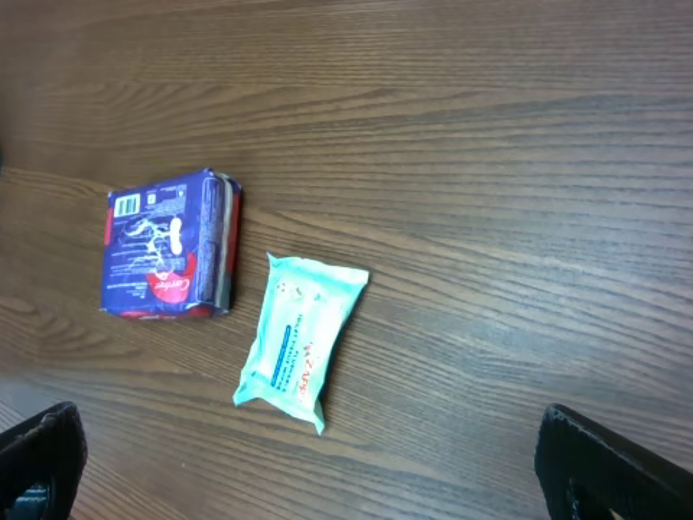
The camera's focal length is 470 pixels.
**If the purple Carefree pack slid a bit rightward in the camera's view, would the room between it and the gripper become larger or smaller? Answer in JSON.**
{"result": "smaller"}

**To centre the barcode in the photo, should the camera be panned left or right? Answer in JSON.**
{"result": "left"}

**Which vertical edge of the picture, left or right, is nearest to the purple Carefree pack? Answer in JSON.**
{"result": "left"}

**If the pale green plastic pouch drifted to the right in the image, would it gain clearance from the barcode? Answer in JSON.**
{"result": "yes"}

